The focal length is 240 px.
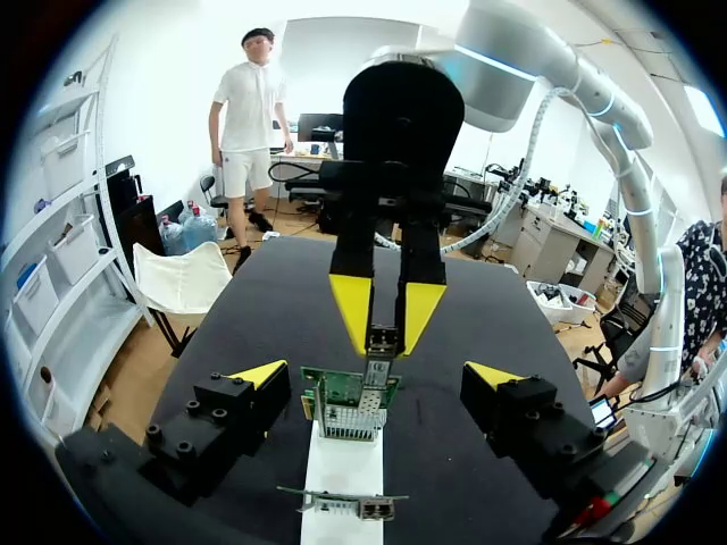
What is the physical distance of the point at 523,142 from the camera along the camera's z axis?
2138 mm

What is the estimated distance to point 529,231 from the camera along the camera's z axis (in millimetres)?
1644

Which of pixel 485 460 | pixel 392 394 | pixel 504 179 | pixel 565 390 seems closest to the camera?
pixel 392 394

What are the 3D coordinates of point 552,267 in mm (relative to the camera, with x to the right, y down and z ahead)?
(1472, -86, 1580)

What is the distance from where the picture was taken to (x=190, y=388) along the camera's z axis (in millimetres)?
224

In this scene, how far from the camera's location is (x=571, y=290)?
5.429 feet

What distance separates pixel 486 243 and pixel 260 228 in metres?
2.406

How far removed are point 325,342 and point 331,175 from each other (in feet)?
0.851

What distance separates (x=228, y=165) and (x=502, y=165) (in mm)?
2819

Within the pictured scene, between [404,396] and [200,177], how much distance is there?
273.7 centimetres

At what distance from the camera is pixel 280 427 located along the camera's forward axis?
223 mm

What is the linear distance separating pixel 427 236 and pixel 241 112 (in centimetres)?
167.4

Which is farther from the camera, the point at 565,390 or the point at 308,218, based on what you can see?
the point at 308,218

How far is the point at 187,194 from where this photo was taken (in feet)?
5.711

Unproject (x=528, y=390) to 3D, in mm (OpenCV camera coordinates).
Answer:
(55, 40, 65)

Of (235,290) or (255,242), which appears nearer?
(235,290)

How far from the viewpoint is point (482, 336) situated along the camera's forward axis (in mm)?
386

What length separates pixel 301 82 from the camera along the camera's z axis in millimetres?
2009

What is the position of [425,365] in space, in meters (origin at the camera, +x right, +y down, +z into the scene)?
(0.074, 0.128, 0.329)

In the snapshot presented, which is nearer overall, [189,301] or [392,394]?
[392,394]

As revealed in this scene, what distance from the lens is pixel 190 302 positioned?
868 mm

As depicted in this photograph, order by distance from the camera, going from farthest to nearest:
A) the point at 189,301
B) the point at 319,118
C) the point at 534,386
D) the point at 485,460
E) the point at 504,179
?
the point at 319,118 > the point at 504,179 > the point at 189,301 > the point at 485,460 > the point at 534,386

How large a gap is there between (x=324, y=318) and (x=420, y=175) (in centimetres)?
29.2
